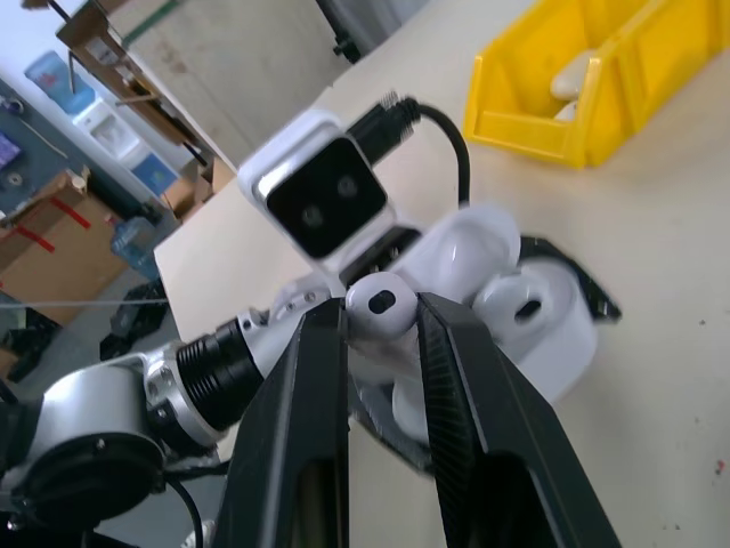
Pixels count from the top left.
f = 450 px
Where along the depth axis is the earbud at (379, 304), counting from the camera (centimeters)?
The depth is 10.1 cm.

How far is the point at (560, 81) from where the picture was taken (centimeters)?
The depth is 36.8 cm.

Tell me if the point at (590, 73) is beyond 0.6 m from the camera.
no

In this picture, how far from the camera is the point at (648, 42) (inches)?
11.2 in from the camera.

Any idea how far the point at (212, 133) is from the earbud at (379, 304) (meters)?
Roughly 1.053 m in a straight line.

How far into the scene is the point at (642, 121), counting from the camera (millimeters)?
307 mm, roughly.

